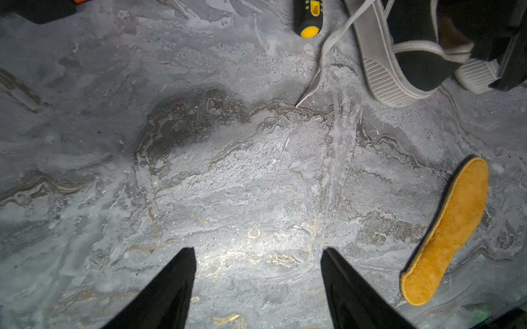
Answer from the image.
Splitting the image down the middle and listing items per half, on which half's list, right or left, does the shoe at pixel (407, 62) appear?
right
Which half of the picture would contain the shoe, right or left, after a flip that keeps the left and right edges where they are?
right
